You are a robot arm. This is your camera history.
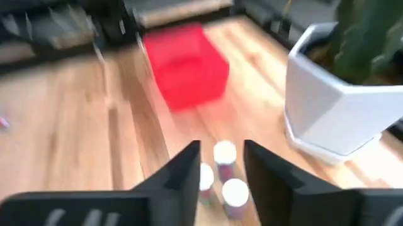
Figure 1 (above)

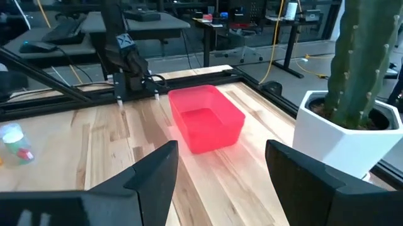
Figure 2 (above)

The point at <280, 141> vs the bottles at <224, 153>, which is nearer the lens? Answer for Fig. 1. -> The bottles at <224, 153> is closer.
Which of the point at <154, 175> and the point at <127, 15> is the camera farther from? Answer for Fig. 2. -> The point at <127, 15> is deeper.
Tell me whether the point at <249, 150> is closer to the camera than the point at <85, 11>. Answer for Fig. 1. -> yes
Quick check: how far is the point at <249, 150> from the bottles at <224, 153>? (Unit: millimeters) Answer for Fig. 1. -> About 147 millimetres apart.
